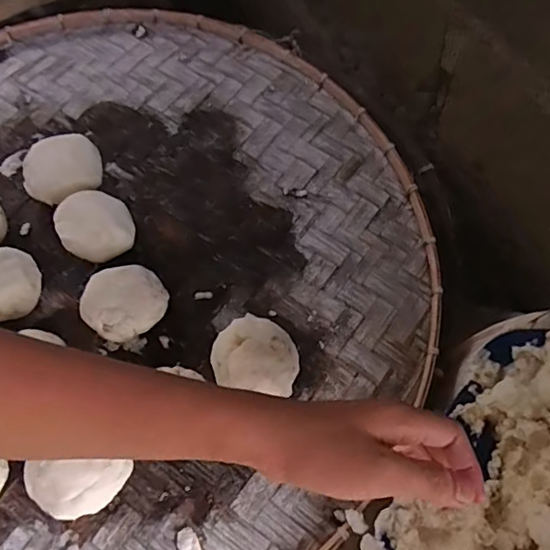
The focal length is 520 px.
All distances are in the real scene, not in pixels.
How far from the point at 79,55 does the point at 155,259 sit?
309 mm

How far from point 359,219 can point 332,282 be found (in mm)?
86

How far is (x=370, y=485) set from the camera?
0.29m

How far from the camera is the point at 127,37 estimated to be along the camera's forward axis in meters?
0.68

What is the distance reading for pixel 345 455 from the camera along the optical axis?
0.960ft

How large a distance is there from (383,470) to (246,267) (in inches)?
12.14

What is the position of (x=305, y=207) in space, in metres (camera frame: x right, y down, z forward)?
(0.034, -0.077, 0.592)

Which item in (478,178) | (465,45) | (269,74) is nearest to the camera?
(465,45)

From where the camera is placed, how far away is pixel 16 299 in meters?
0.50

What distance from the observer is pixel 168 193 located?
598 mm

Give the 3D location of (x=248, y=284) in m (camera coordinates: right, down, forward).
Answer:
(-0.028, 0.010, 0.551)

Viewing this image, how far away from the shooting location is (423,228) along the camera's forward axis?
58.1 cm

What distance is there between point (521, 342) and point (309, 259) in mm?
226

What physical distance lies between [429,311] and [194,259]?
0.26 metres

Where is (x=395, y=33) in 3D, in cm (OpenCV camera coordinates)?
(14.0, -27.9, 60.0)

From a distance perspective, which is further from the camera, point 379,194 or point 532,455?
point 379,194

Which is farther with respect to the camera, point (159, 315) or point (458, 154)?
point (458, 154)

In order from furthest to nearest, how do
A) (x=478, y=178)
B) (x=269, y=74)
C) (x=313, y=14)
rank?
(x=313, y=14) > (x=269, y=74) > (x=478, y=178)

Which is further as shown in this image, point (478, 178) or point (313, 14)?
point (313, 14)

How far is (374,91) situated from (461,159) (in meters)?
0.17

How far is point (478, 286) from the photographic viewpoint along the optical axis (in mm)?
617

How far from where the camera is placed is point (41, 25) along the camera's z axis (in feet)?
2.20

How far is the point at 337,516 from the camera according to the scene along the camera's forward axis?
1.546 feet
